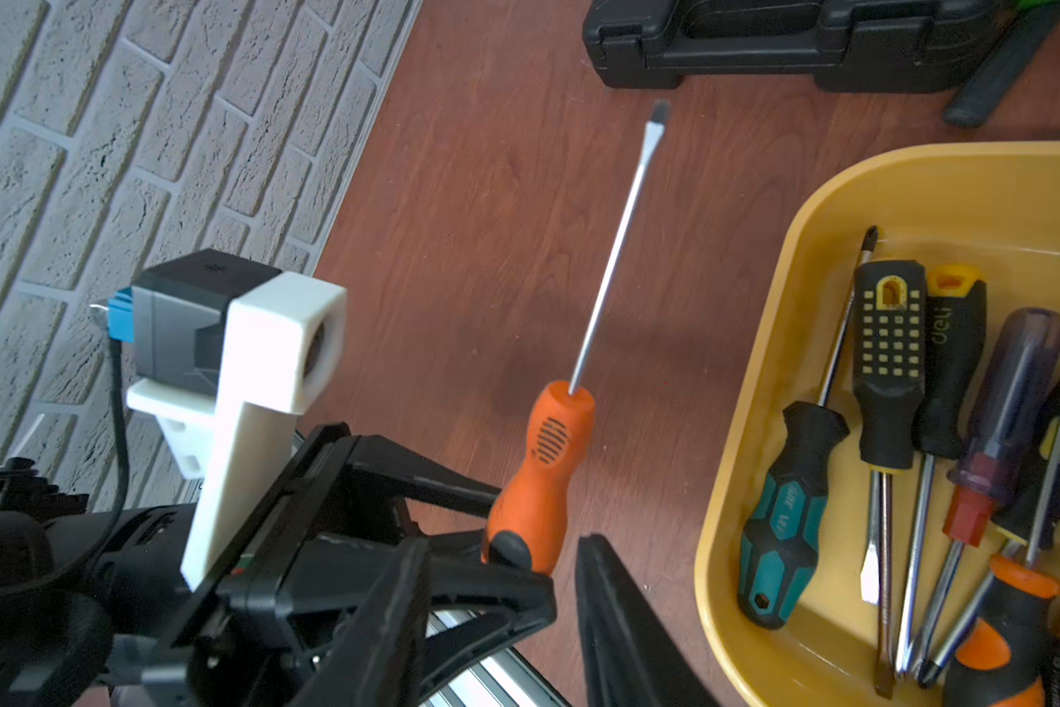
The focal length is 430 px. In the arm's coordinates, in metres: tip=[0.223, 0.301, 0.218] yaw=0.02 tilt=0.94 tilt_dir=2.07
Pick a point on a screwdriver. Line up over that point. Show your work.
Screwdriver: at (781, 528)
Where the gripper would land: (688, 512)
Offset right in the picture ≈ 0.049 m
Offset up in the picture ≈ -0.003 m
Picture right, in the arm's axes = (cos(yaw), sin(yaw)) = (cos(0.02), sin(0.02)) = (1.000, 0.020)
Picture up, in the arm's axes = (-sin(yaw), cos(yaw)) = (-0.020, 1.000)
Move = offset right * picture right + offset up * picture up = 0.049 * (1.000, 0.020) + (-0.003) * (-0.020, 1.000) = (0.049, -0.002) m
New position = tip + move = (0.223, 0.301) + (0.049, -0.002) = (0.272, 0.299) m
Distance to move = sqrt(0.049^2 + (-0.002)^2) = 0.049 m
Already lined up (within 0.02 m)? 0.049 >= 0.02, so no
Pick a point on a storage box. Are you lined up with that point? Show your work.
Storage box: at (979, 207)
Where the gripper would land: (688, 512)
Offset right in the picture ≈ 0.154 m
Offset up in the picture ≈ 0.135 m
Picture right, in the arm's axes = (cos(yaw), sin(yaw)) = (cos(0.02), sin(0.02)) = (1.000, 0.020)
Picture up, in the arm's axes = (-sin(yaw), cos(yaw)) = (-0.020, 1.000)
Move = offset right * picture right + offset up * picture up = 0.154 * (1.000, 0.020) + 0.135 * (-0.020, 1.000) = (0.151, 0.138) m
New position = tip + move = (0.223, 0.301) + (0.151, 0.138) = (0.374, 0.439) m
Distance to move = sqrt(0.151^2 + 0.138^2) = 0.205 m
Lined up (within 0.02 m)? 0.205 >= 0.02, so no
